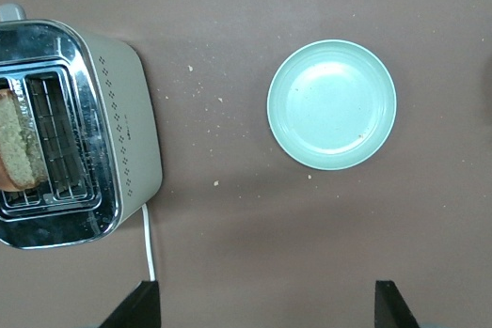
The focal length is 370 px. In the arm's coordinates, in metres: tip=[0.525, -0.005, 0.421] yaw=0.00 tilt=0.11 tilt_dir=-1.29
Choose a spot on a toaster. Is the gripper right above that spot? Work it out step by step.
Toaster: pixel (76, 81)
Where the gripper would land: (276, 140)
Gap right in the image: about -0.207 m
Gap up in the image: about 0.095 m
Image right, in the arm's axes = (cos(yaw), sin(yaw)) = (cos(0.00), sin(0.00)) = (1.000, 0.000)
Image up, in the arm's axes = (-sin(yaw), cos(yaw)) = (0.000, 1.000)
Move = gap right * image right + gap up * image up = -0.207 * (1.000, 0.000) + 0.095 * (0.000, 1.000) = (-0.207, 0.095) m
Goal = tip + move = (0.525, -0.005) + (-0.207, 0.095) = (0.318, 0.090) m
Length of the move = sqrt((-0.207)^2 + 0.095^2) = 0.228 m
Lined up (within 0.02 m)? 0.228 >= 0.02, so no
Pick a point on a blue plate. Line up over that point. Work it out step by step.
Blue plate: pixel (331, 95)
Where the gripper would land: (276, 140)
Gap right in the image: about 0.086 m
Gap up in the image: about 0.067 m
Image right, in the arm's axes = (cos(yaw), sin(yaw)) = (cos(0.00), sin(0.00)) = (1.000, 0.000)
Image up, in the arm's axes = (-sin(yaw), cos(yaw)) = (0.000, 1.000)
Move = gap right * image right + gap up * image up = 0.086 * (1.000, 0.000) + 0.067 * (0.000, 1.000) = (0.086, 0.067) m
Goal = tip + move = (0.525, -0.005) + (0.086, 0.067) = (0.611, 0.062) m
Length of the move = sqrt(0.086^2 + 0.067^2) = 0.109 m
Lined up before moving (within 0.02 m)? 0.109 >= 0.02, so no
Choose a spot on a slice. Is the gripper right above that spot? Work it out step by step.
Slice: pixel (16, 164)
Where the gripper would land: (276, 140)
Gap right in the image: about -0.262 m
Gap up in the image: about 0.013 m (as if seen from straight overhead; perspective puts the point's pixel below the landing spot)
Image right, in the arm's axes = (cos(yaw), sin(yaw)) = (cos(0.00), sin(0.00)) = (1.000, 0.000)
Image up, in the arm's axes = (-sin(yaw), cos(yaw)) = (0.000, 1.000)
Move = gap right * image right + gap up * image up = -0.262 * (1.000, 0.000) + 0.013 * (0.000, 1.000) = (-0.262, 0.013) m
Goal = tip + move = (0.525, -0.005) + (-0.262, 0.013) = (0.263, 0.008) m
Length of the move = sqrt((-0.262)^2 + 0.013^2) = 0.262 m
Lined up (within 0.02 m)? 0.262 >= 0.02, so no
